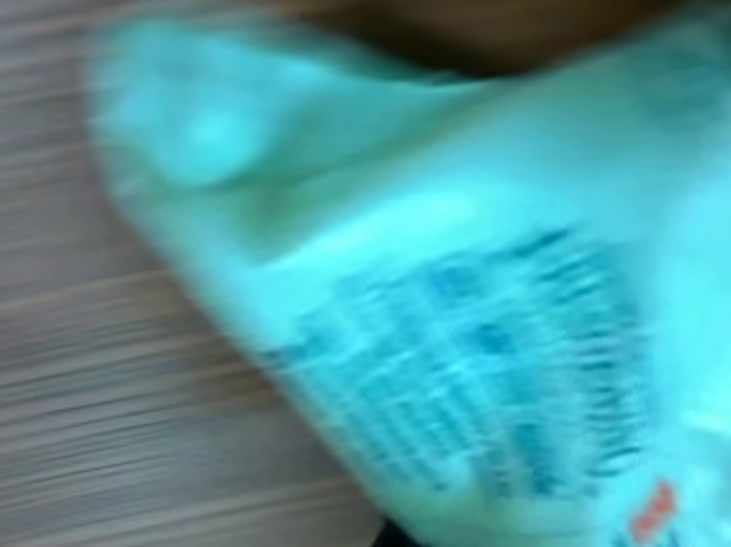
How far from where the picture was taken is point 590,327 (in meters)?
0.076

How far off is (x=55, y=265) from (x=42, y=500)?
0.113 feet

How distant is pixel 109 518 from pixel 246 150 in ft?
0.176

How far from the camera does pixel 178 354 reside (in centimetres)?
7.9

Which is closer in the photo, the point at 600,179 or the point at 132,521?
the point at 600,179

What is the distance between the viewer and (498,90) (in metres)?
0.068

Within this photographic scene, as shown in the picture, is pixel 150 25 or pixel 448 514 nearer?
pixel 150 25

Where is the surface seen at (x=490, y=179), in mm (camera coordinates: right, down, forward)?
(13, -10, 69)

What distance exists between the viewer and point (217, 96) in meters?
0.067

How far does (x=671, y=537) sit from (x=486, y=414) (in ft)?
0.116

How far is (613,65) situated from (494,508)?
0.055m

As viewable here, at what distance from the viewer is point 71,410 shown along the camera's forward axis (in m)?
0.082

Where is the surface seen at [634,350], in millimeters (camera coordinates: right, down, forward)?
(32, 9, 77)

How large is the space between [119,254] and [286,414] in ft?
0.089

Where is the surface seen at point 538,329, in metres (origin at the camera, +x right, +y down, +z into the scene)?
(0.020, 0.006, 0.076)

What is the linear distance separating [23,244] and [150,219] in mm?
13

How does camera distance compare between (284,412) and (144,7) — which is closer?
(144,7)

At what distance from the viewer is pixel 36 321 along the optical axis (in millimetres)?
77

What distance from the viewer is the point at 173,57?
0.214 feet

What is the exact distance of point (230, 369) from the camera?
80 millimetres

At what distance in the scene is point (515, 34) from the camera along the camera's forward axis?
6.5cm
